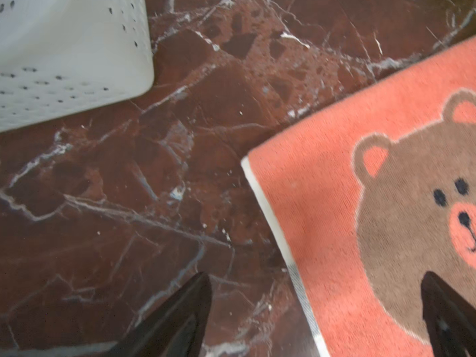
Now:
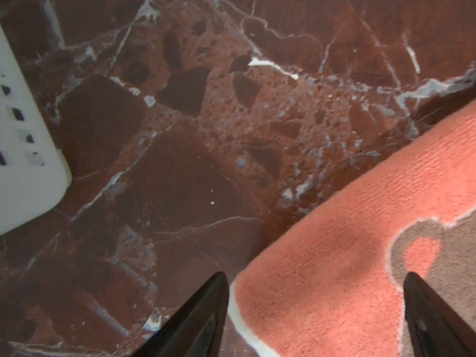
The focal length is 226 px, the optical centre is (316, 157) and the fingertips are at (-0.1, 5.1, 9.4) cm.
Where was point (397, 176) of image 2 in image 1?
[361, 104]
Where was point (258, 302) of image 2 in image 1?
[261, 167]
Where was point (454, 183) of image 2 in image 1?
[397, 114]
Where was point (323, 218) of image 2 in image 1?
[311, 123]
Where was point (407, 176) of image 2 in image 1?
[368, 105]
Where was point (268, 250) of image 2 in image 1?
[271, 139]
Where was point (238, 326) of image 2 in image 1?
[249, 178]
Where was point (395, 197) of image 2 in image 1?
[359, 117]
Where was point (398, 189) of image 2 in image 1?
[361, 112]
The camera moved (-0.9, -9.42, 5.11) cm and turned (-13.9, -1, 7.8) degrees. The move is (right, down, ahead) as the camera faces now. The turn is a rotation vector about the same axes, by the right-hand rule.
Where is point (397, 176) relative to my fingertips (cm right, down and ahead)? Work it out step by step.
Match in image 1: (361, 104)
Lens distortion: small
With the camera's turn undone = (361, 104) rotated by (13.9, 1, -7.8) degrees = (357, 34)
Disparity in y = 34 - 176 = -142 px
Pixels from centre = 34 - 157 = -123 px
Depth = (focal length × move down - pixels from centre × move ahead) / disparity = (226 × (-9.42) - (-123) × 5.11) / (-142) = (-2128.92 - (-628.53)) / (-142) = -1500.39 / (-142) = 10.6 cm
Right of the camera = (x - centre x) × depth / focal length = (397 - 316) × 10.6 / 226 = 3.8 cm
Down from the camera = (y - centre y) × depth / focal length = (176 - 157) × 10.6 / 226 = 0.9 cm
Offset = (right, down, depth) - fingertips = (3.8, 0.9, 10.6) - (-0.1, 5.1, 9.4) = (3.9, -4.2, 1.2) cm
Would the fingertips close on that exact spot? no
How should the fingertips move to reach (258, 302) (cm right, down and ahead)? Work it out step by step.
Match in image 1: (261, 167)
Lens distortion: small
With the camera's turn undone = (261, 167) rotated by (13.9, 1, -7.8) degrees = (262, 119)
Disparity in y = 119 - 302 = -183 px
Pixels from centre = 119 - 157 = -38 px
Depth = (focal length × move down - pixels from centre × move ahead) / disparity = (226 × (-9.42) - (-38) × 5.11) / (-183) = (-2128.92 - (-194.18)) / (-183) = -1934.74 / (-183) = 10.6 cm
Right of the camera ≈ -2.7 cm
Down from the camera ≈ 6.4 cm
Offset = (right, down, depth) - fingertips = (-2.7, 6.4, 10.6) - (-0.1, 5.1, 9.4) = (-2.6, 1.3, 1.2) cm
Would the fingertips close on that exact spot? maybe
